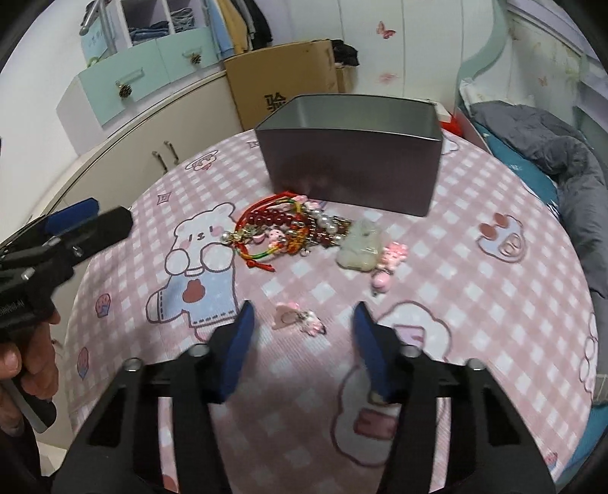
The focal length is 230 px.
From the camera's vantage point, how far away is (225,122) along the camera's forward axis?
3.117 feet

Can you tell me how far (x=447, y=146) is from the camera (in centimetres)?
22.3

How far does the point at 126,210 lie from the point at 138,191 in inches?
27.43

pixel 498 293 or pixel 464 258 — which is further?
pixel 464 258

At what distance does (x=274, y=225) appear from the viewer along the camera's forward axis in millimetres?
178

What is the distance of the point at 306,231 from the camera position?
0.535 ft

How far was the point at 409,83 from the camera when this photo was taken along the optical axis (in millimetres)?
1154

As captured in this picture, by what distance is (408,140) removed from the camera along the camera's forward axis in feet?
0.414

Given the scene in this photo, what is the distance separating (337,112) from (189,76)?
998 mm

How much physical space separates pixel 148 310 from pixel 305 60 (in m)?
0.979

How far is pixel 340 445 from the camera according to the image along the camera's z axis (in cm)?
8.5

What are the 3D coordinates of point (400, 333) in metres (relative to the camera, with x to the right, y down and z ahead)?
(0.055, 0.048, 0.119)

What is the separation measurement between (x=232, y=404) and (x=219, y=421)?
1.5cm

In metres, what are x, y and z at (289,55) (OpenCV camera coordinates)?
(-0.058, -0.766, 0.703)

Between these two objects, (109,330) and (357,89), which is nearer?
(109,330)

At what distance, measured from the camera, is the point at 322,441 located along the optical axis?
0.088m

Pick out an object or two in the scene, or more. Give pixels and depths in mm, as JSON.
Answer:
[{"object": "grey tin box", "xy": [353, 167], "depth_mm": 161}, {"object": "round desk", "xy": [475, 274], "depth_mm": 130}, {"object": "small pink charm", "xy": [300, 319], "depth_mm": 135}, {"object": "pale green jade-like pendant", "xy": [361, 247], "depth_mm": 154}]

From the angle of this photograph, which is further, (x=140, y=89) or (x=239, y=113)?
(x=239, y=113)
